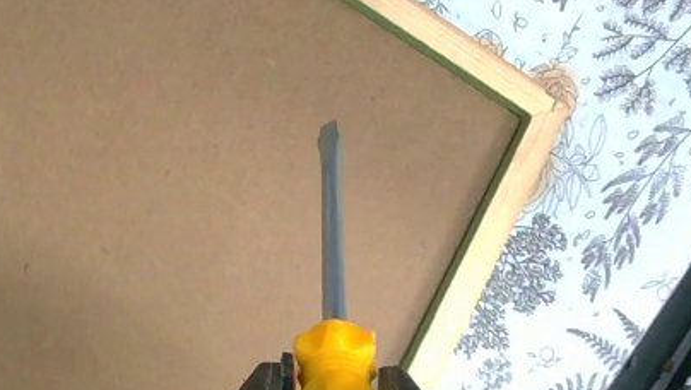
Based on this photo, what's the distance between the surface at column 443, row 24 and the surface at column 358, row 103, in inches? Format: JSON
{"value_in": 2.0}
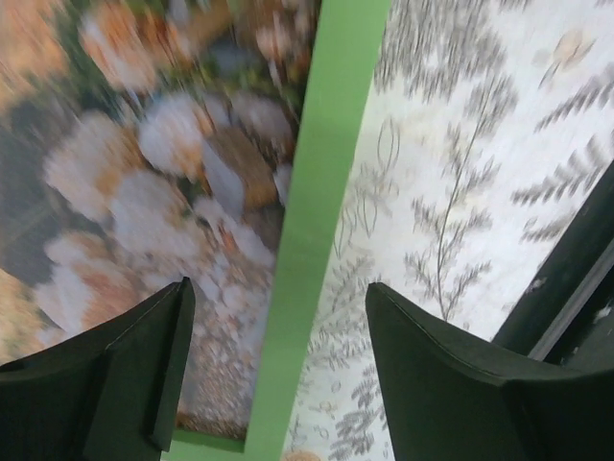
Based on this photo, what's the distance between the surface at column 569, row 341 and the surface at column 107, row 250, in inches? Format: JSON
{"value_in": 8.9}
